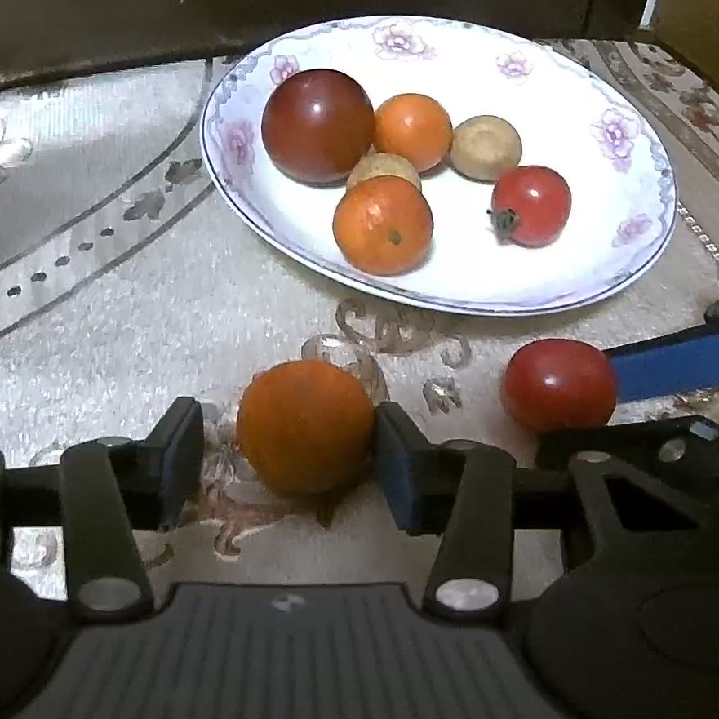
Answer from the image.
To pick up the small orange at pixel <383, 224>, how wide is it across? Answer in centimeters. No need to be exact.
3 centimeters
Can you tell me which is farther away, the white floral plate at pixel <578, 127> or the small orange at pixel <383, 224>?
the white floral plate
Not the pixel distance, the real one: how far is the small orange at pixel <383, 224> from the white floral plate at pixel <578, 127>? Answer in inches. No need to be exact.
5 inches
